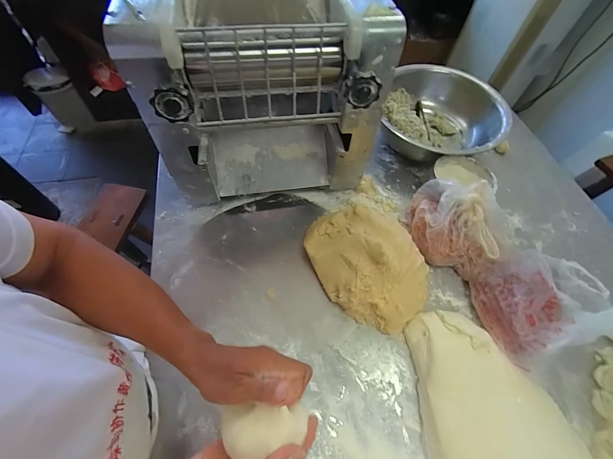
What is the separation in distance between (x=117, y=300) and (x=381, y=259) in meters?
0.428

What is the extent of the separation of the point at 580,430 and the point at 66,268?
872 mm

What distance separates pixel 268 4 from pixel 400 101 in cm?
52.1

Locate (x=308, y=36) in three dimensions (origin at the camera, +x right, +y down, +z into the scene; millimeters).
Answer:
(3, -316, 465)

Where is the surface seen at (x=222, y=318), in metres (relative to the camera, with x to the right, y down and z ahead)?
(-0.173, 0.182, 0.582)

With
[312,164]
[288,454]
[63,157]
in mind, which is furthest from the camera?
[63,157]

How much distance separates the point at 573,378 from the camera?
1.914ft

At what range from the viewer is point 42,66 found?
1.807 meters

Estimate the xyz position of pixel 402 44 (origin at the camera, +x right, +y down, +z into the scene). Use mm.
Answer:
(154, -299, 459)

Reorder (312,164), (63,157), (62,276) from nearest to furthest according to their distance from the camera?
(62,276) → (312,164) → (63,157)

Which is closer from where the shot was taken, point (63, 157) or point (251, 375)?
point (251, 375)

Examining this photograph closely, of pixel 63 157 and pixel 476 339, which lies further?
pixel 63 157

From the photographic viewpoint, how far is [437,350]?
539 mm

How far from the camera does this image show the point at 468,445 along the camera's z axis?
44.3 cm

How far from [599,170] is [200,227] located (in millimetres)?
1722

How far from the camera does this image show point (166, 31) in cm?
40.0

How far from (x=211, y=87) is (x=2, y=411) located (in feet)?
1.593

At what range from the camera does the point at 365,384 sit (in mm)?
539

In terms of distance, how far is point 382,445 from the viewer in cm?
49.1

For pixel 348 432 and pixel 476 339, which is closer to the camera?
pixel 348 432

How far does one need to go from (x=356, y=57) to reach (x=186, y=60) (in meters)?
0.278

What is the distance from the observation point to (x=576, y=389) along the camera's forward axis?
568 millimetres

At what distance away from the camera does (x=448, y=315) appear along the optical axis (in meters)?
0.591
